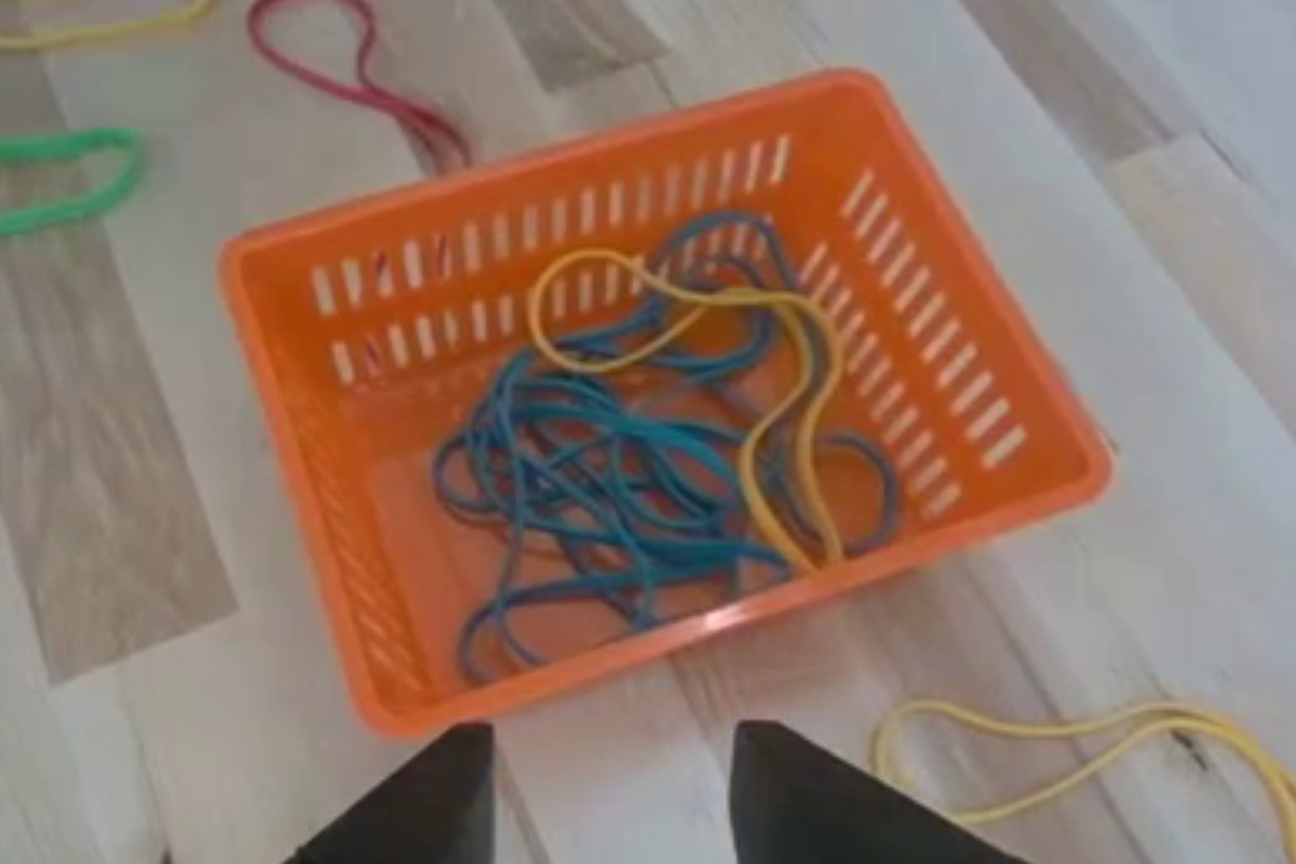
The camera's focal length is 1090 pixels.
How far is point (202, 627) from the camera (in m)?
0.257
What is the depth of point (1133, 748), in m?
0.250
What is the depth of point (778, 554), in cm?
24.6
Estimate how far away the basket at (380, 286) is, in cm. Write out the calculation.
True span: about 15.2 cm
Edges: (294, 498), (996, 276)
Span in pixels = sqrt((996 - 294)^2 + (498 - 276)^2) = 736 px
Distance = focal length * true span / span in pixels = 1090 * 15.2 / 736 = 22.5 cm
